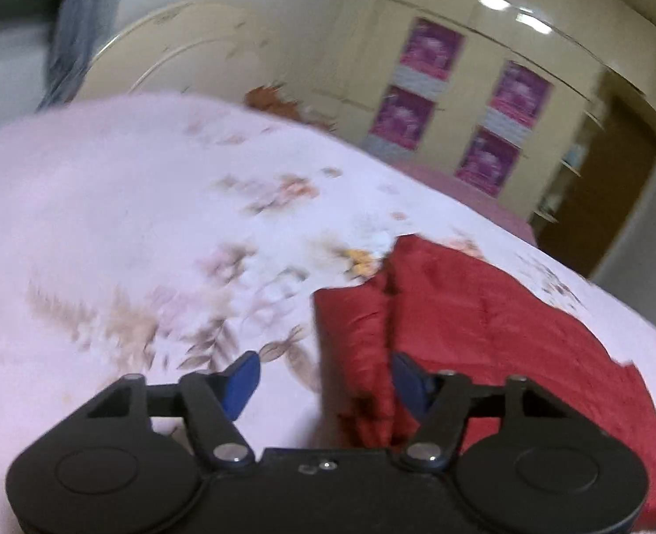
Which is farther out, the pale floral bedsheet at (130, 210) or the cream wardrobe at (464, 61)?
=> the cream wardrobe
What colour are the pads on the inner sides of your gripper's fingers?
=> The pads on my gripper's fingers are blue.
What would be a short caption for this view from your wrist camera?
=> Folded quilted fabric on a bed
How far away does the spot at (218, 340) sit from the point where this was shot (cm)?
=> 21.9 cm
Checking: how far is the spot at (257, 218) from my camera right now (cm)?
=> 36.7 cm
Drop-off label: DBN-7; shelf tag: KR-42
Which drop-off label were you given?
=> The drop-off label I was given is DBN-7.
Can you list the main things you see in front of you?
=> I see a bed with a floral sheet, a red quilted item, a headboard, cream cupboards with purple panels, and a brown door.
